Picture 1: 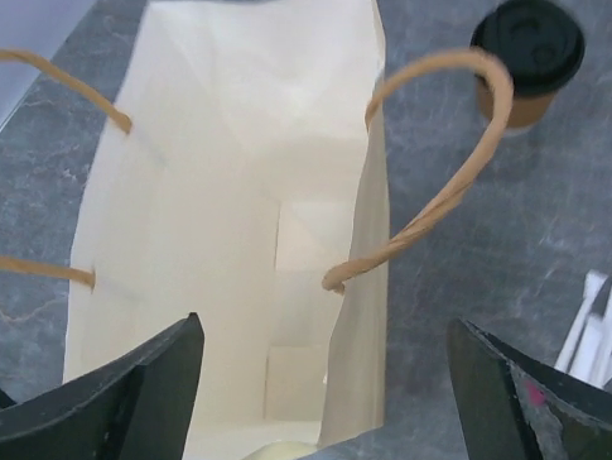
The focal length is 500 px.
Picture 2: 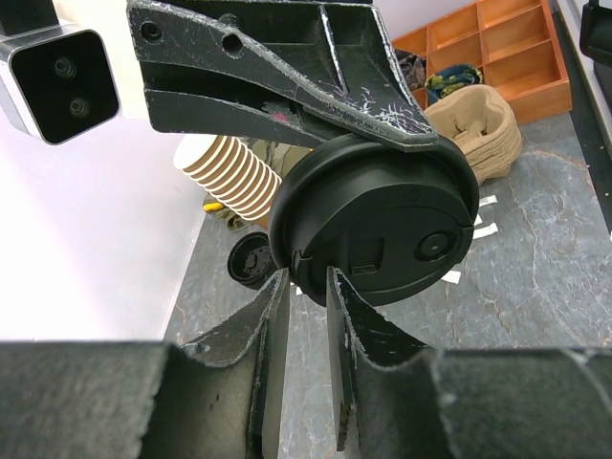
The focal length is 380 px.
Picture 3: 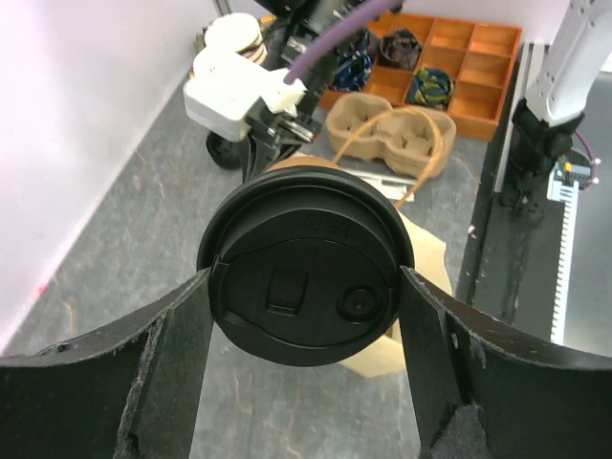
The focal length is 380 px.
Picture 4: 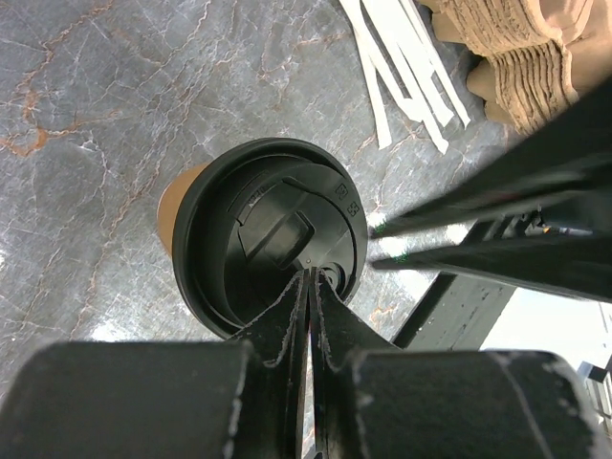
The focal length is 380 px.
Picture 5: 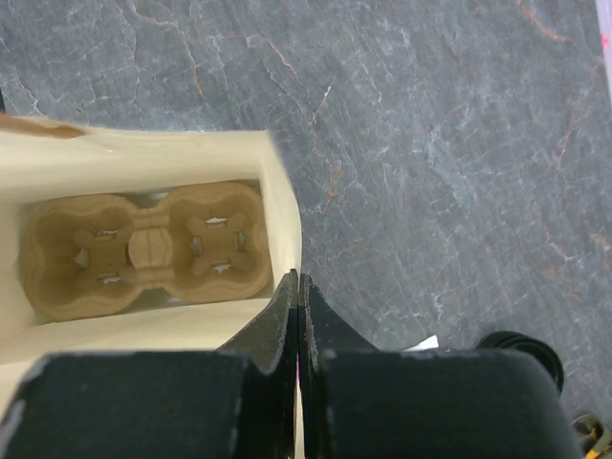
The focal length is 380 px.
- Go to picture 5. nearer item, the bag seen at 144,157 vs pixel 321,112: the bag seen at 144,157
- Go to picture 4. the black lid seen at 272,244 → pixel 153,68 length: 13.1 cm
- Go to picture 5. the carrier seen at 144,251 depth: 32.0 cm
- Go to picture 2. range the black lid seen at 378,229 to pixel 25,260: 63.8 cm
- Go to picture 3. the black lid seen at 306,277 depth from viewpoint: 13.8 cm
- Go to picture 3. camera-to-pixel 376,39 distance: 76.4 cm
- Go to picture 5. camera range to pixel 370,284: 42.5 cm
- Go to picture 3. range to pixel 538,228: 60.6 cm
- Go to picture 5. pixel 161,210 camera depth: 32.4 cm
